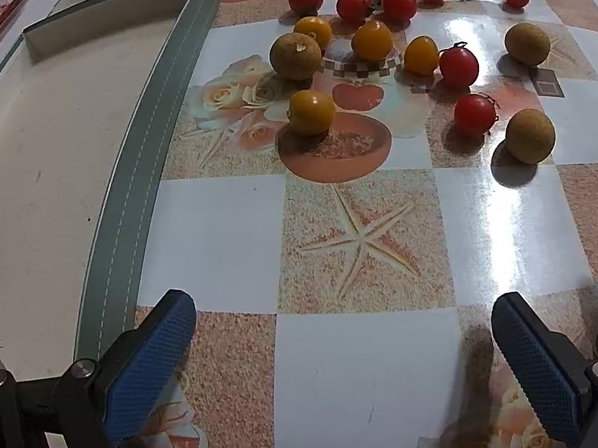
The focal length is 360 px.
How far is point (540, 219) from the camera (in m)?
0.139
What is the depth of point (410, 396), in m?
0.106
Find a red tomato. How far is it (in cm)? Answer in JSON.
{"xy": [400, 6], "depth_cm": 19.4}
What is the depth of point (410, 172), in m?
0.154
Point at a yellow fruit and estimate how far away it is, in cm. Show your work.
Pixel: (310, 113)
Endpoints: (288, 112), (335, 112)
Size in pixels = 335 - 288 = 47 px
Actual size ≈ 2.1 cm
Distance from the camera = focal length × actual size / size in pixels = 360 × 2.1 / 47 = 16.1 cm
